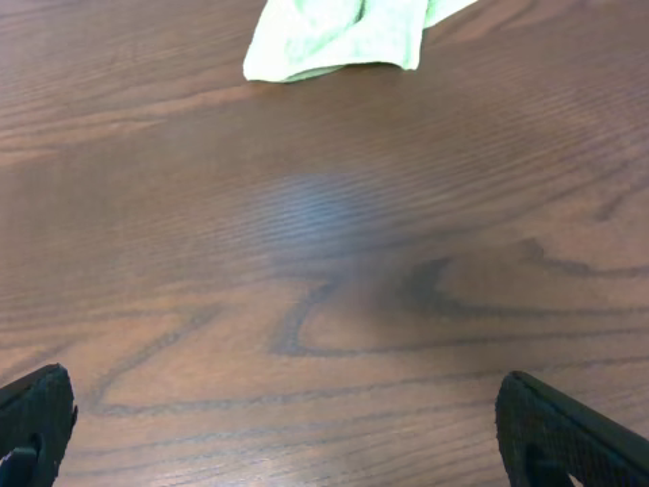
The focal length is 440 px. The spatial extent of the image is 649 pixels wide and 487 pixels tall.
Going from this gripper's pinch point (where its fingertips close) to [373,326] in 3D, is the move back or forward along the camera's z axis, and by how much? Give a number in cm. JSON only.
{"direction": "forward", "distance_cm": 19.2}

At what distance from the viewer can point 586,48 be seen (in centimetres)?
35.7

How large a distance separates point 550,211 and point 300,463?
228mm

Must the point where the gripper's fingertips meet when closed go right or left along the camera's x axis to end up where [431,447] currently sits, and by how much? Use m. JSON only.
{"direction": "right", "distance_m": 0.070}

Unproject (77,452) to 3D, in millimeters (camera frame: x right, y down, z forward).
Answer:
(-160, 136, 269)

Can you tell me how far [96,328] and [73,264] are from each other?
5.9 centimetres

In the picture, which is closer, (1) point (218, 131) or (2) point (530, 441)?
(2) point (530, 441)

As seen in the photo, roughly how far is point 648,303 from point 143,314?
0.32m

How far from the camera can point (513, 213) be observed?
0.31 m

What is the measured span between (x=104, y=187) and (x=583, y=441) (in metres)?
0.36

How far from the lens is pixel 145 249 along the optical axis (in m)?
0.32

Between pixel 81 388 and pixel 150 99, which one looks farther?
pixel 150 99

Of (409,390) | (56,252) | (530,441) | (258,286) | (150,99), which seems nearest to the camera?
(530,441)

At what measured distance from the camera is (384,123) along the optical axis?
34.7cm

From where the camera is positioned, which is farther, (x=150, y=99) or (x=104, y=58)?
(x=104, y=58)

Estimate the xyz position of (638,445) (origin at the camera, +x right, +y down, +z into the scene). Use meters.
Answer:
(0.045, 0.029, 0.068)

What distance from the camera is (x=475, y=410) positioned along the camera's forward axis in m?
0.26

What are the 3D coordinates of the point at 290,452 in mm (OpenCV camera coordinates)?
(-21, 125, 261)

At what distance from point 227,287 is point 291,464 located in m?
0.12

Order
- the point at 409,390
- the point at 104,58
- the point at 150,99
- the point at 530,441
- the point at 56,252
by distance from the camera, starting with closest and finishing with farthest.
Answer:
the point at 530,441 → the point at 409,390 → the point at 56,252 → the point at 150,99 → the point at 104,58

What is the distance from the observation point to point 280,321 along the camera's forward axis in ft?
0.96

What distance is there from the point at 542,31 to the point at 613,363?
0.26m

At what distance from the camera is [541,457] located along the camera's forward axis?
8.5cm

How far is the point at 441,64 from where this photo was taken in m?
0.36

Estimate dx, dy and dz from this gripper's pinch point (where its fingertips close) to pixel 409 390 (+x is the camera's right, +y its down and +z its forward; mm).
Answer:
(60, 54, 175)

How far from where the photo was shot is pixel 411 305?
0.29 meters

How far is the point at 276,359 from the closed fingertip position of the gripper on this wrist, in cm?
19.4
